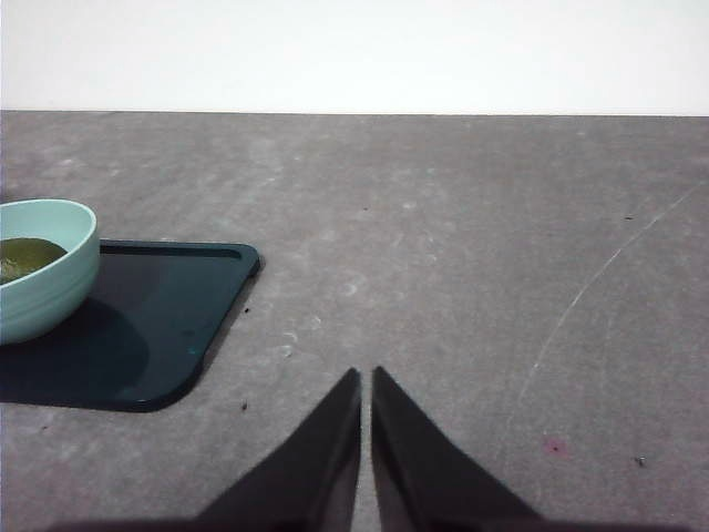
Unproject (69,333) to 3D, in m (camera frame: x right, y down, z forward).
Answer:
(-0.188, 0.044, 0.322)

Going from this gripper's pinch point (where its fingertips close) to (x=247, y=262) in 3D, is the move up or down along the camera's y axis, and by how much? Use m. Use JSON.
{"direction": "up", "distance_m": 0.031}

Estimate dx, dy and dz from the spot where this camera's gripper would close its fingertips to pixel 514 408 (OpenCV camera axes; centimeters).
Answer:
(7.7, 4.5, 13.7)

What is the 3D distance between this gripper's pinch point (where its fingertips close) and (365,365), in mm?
170

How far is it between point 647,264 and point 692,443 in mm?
161

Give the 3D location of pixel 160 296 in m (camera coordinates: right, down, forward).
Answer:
(-0.142, 0.022, 0.351)

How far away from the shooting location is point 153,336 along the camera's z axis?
1.032 feet

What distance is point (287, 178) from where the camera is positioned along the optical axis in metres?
0.524

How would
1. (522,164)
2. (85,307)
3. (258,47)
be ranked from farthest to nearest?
(258,47), (522,164), (85,307)

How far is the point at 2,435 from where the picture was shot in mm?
259

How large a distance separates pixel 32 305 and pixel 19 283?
0.73 inches

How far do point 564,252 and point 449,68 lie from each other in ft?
1.181

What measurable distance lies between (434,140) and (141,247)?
361mm

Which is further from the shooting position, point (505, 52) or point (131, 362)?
point (505, 52)

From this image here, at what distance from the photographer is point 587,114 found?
2.135 ft

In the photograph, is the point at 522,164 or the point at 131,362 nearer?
the point at 131,362

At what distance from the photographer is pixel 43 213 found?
1.152ft

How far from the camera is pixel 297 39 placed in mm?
656

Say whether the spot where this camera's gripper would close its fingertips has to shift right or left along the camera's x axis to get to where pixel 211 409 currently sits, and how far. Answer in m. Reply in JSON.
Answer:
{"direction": "left", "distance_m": 0.082}

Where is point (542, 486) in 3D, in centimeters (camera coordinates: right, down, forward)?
(8.0, 9.9, 22.3)

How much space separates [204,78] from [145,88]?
9.4 centimetres

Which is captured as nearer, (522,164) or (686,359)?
(686,359)

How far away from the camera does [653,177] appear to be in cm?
48.8

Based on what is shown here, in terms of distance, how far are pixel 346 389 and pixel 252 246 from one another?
29.8cm

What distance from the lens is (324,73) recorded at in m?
0.674

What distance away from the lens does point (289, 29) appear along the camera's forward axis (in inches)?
25.61

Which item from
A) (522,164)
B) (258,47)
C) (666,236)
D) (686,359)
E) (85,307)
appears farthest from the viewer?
(258,47)
